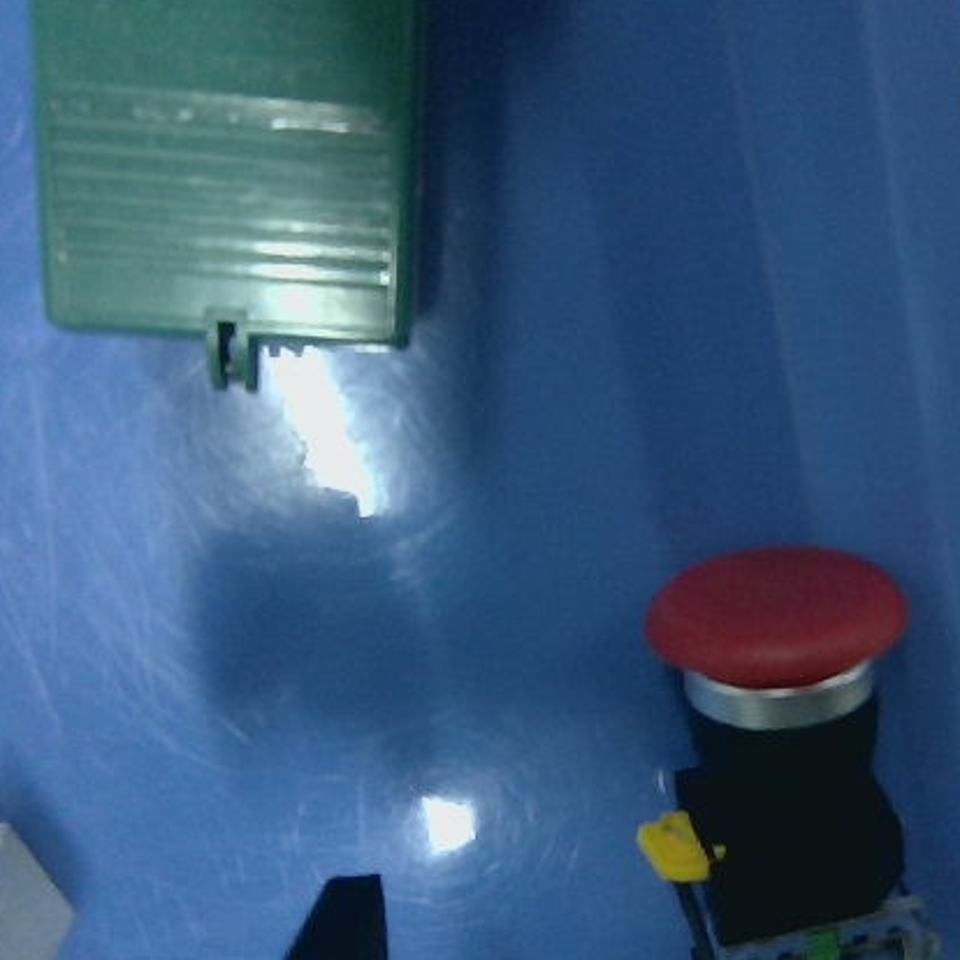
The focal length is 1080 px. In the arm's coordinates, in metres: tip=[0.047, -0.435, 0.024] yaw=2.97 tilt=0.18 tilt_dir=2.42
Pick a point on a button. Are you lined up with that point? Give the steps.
Button: pixel (777, 622)
Spot straight below the gripper: (699, 884)
Offset right in the image ≈ 0.011 m
Offset up in the image ≈ 0.042 m
Image right, in the arm's axes = (cos(yaw), sin(yaw)) = (cos(2.97), sin(2.97)) = (-0.985, 0.171)
Image up, in the arm's axes = (-sin(yaw), cos(yaw)) = (-0.171, -0.985)
Move = offset right × image right + offset up × image up = 0.011 × (-0.985, 0.171) + 0.042 × (-0.171, -0.985) = (-0.018, -0.039) m
New position = tip + move = (0.047, -0.435) + (-0.018, -0.039) = (0.029, -0.474) m
Distance to move = √((-0.018)² + (-0.039)²) = 0.043 m
Lined up (within 0.02 m)? 0.043 ≥ 0.02, so no
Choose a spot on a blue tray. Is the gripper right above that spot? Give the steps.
Blue tray: pixel (566, 645)
Spot straight below the gripper: (699, 884)
Offset right in the image ≈ -0.016 m
Offset up in the image ≈ 0.031 m
Image right, in the arm's axes = (cos(yaw), sin(yaw)) = (cos(2.97), sin(2.97)) = (-0.985, 0.171)
Image up, in the arm's axes = (-sin(yaw), cos(yaw)) = (-0.171, -0.985)
Move = offset right × image right + offset up × image up = -0.016 × (-0.985, 0.171) + 0.031 × (-0.171, -0.985) = (0.010, -0.033) m
New position = tip + move = (0.047, -0.435) + (0.010, -0.033) = (0.057, -0.468) m
Distance to move = √(0.010² + (-0.033)²) = 0.034 m
Lined up (within 0.02 m)? 0.034 ≥ 0.02, so no
